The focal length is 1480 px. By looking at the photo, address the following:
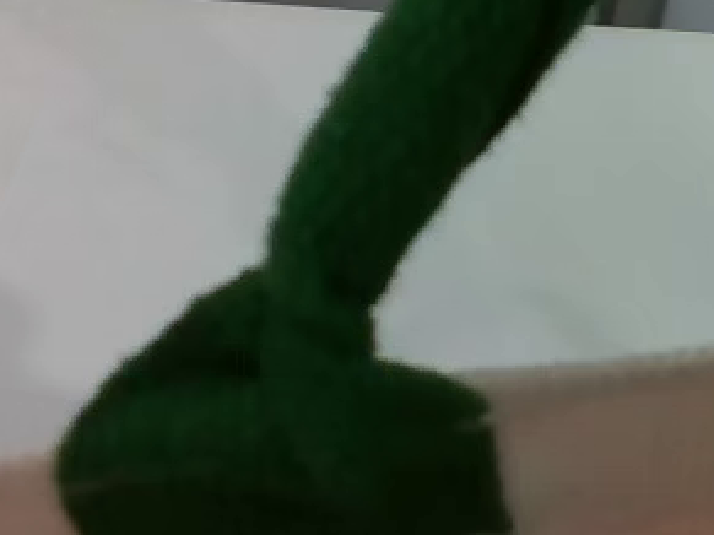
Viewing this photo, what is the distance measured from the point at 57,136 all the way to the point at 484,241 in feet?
0.532

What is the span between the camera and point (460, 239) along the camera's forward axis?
53.8 cm

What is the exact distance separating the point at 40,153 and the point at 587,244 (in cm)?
20.1

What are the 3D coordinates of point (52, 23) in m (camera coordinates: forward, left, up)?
(0.637, 0.125, 0.102)

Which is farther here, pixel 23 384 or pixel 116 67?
pixel 116 67

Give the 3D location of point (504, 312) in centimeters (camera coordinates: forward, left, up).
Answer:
(50.9, -5.0, -1.6)

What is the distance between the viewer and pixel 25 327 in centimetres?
47.1

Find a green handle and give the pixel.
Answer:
(445,101)

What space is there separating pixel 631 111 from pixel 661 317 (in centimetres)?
14.7

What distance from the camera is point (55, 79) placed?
1.960 feet

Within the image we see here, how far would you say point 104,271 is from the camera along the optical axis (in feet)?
1.646

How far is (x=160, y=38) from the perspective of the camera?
0.641 meters

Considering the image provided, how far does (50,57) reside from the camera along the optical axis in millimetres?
612

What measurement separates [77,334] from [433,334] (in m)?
0.112

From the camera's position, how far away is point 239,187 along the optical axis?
1.830ft

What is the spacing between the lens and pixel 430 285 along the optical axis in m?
0.513
